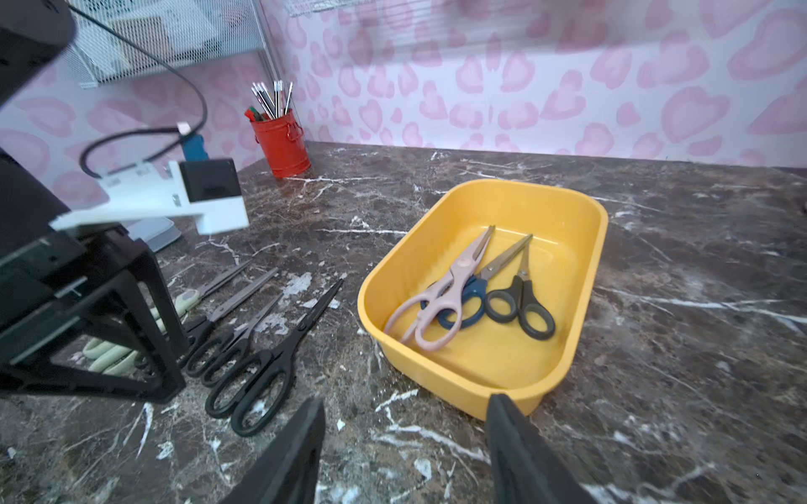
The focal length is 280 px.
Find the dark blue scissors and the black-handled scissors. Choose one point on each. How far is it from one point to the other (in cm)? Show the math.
Dark blue scissors: at (475, 289), depth ~ 29.6 cm
Black-handled scissors: at (519, 298), depth ~ 28.0 cm
Difference in the image plane ~ 4.1 cm
Depth difference = 29.6 - 28.0 = 1.6 cm
Total distance = sqrt(difference in the image plane**2 + depth difference**2) = sqrt(4.1**2 + 1.6**2) = 4.4 cm
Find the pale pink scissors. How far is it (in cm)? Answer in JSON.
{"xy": [441, 295], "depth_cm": 29.1}
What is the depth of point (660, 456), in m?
0.183
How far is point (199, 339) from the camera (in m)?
0.310
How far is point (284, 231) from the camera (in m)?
0.469
